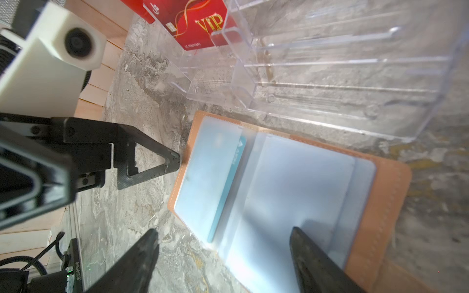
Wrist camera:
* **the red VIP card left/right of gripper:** left
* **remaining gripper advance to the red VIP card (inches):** 4
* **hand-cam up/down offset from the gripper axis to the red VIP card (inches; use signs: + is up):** 5
